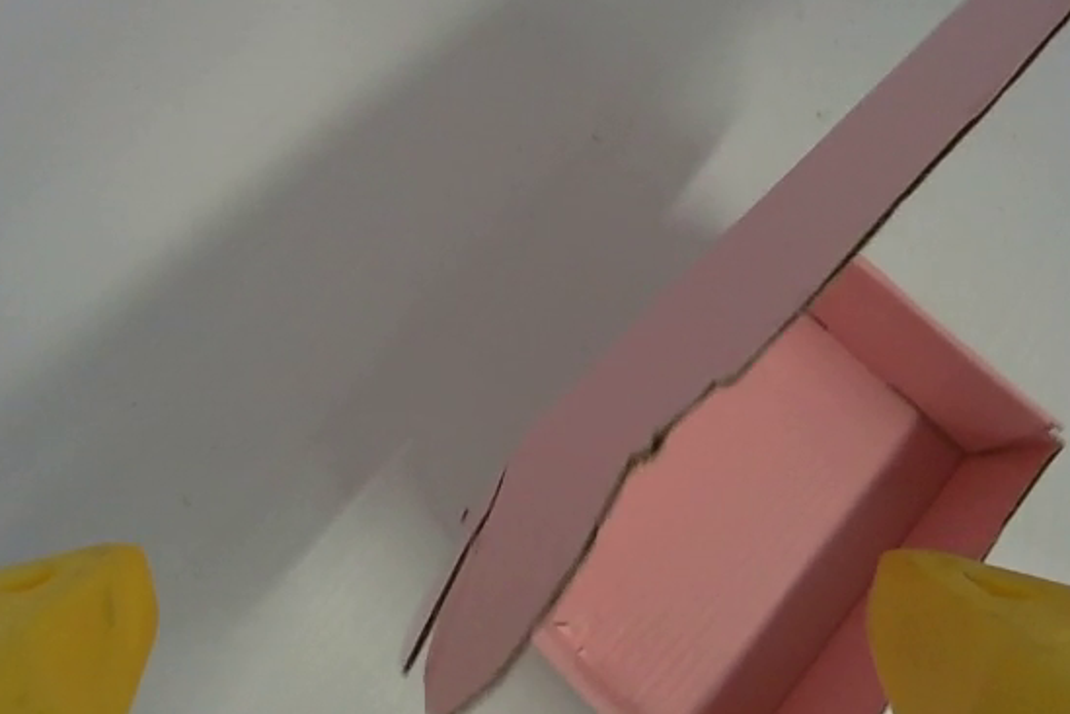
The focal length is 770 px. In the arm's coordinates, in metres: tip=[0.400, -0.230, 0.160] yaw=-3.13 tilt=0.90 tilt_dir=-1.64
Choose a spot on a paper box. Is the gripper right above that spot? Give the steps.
Paper box: at (687, 525)
Where the gripper would land: (466, 625)
Error right in the picture ≈ 0.068 m
Error up in the picture ≈ 0.029 m
Picture right, in the arm's axes = (cos(yaw), sin(yaw)) = (cos(-3.13), sin(-3.13)) = (-1.000, -0.012)
Picture up, in the arm's axes = (-sin(yaw), cos(yaw)) = (0.012, -1.000)
Move = error right × picture right + error up × picture up = 0.068 × (-1.000, -0.012) + 0.029 × (0.012, -1.000) = (-0.068, -0.030) m
Goal = tip + move = (0.400, -0.230) + (-0.068, -0.030) = (0.332, -0.260) m
Length of the move = √((-0.068)² + (-0.030)²) = 0.074 m
Lined up (within 0.02 m)? 0.074 ≥ 0.02, so no
